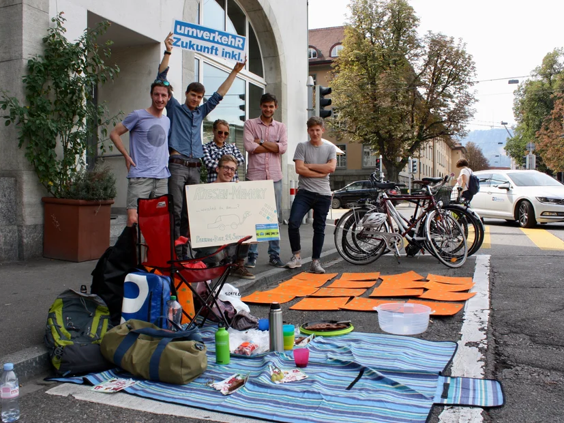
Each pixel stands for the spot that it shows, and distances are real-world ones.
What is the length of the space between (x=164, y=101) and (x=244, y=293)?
87.5 inches

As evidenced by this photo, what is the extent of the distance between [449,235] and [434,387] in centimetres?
441

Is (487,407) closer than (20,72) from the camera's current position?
Yes

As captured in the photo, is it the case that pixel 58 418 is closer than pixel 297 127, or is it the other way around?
pixel 58 418

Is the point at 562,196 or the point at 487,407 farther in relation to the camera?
the point at 562,196

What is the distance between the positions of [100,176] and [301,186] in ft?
8.73

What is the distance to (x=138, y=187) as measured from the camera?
5444mm

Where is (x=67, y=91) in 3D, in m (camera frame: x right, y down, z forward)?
(-2.78, -1.56, 6.56)

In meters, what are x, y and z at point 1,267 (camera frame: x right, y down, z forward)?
(-3.37, 0.67, 6.08)

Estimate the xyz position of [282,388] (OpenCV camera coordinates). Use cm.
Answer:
(0, 101, 289)

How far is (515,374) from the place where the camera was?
3091 millimetres

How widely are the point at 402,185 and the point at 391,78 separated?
30705 mm

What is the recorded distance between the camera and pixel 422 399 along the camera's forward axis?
2702 millimetres

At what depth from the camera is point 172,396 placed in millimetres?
2832

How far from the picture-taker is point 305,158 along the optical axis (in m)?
6.73

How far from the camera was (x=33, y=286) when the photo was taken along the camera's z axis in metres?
5.12

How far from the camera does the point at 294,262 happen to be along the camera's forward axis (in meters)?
6.74

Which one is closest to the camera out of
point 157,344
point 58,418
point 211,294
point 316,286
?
point 58,418

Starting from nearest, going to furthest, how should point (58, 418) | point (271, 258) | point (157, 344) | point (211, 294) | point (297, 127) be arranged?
point (58, 418) < point (157, 344) < point (211, 294) < point (271, 258) < point (297, 127)

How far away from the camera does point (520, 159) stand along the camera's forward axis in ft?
221

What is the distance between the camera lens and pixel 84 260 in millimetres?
6598

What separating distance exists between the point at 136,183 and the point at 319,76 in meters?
43.6

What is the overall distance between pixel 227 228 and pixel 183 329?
1.16 m
